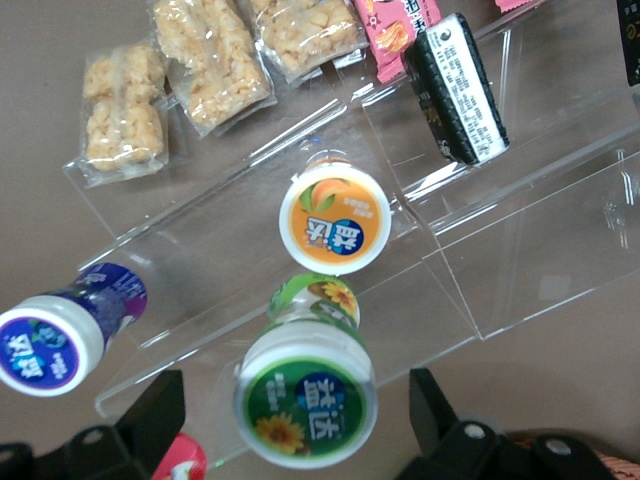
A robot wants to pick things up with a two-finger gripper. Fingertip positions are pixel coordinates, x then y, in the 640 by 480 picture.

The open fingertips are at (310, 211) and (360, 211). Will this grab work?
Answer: No

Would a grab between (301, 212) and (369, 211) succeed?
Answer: No

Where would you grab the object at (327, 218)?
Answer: [[267, 212], [404, 210]]

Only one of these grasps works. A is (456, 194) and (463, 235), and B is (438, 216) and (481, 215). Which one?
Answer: A

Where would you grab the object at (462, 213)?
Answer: [[446, 201], [463, 230]]

